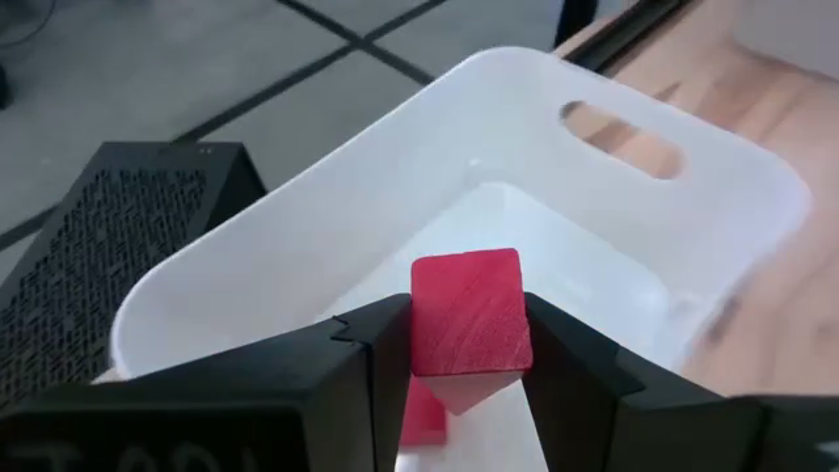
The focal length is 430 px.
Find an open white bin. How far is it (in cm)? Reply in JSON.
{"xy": [681, 209], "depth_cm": 17.9}
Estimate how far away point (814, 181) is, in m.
0.24
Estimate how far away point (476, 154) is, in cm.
22.7
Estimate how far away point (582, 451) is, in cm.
6.9
